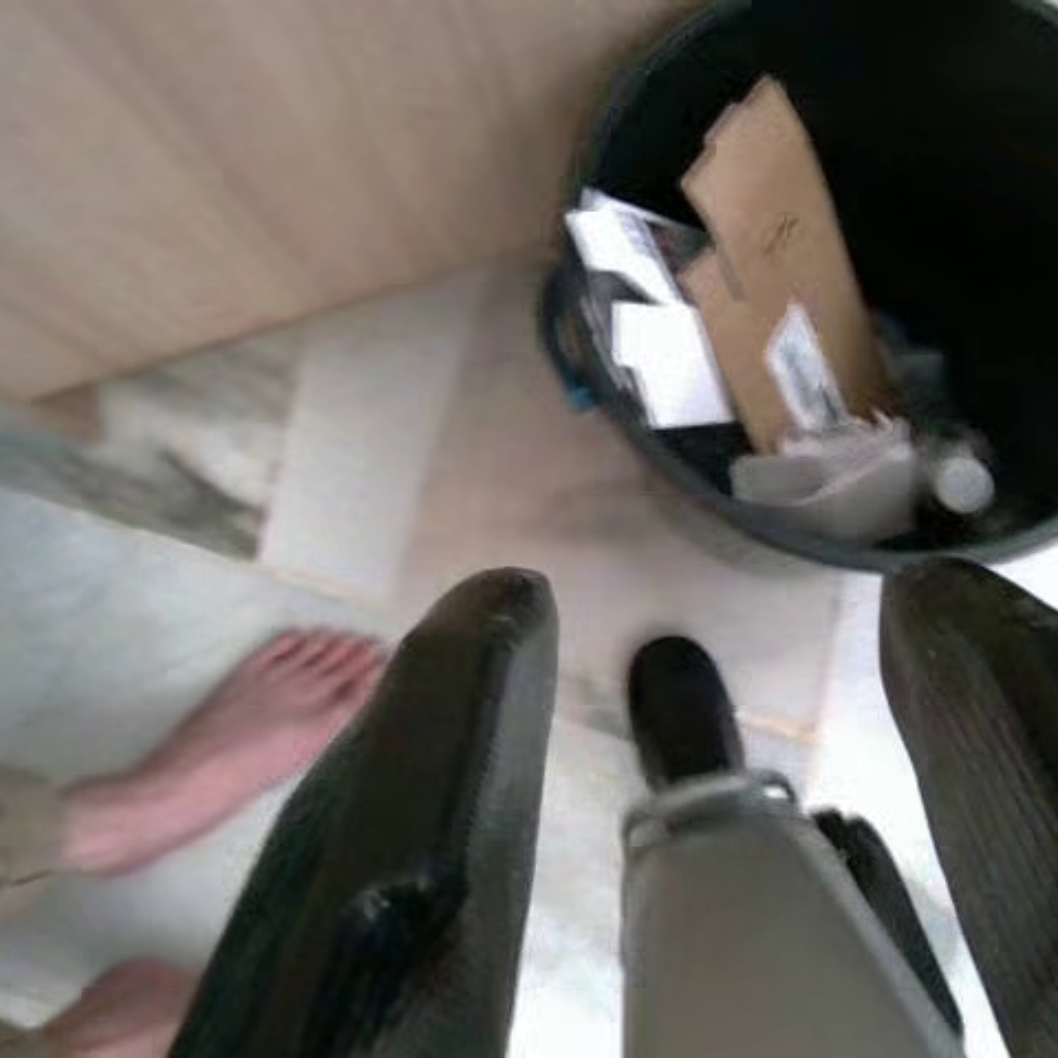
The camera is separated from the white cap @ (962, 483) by 0.504 m.
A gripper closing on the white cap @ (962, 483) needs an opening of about 0.038 m.
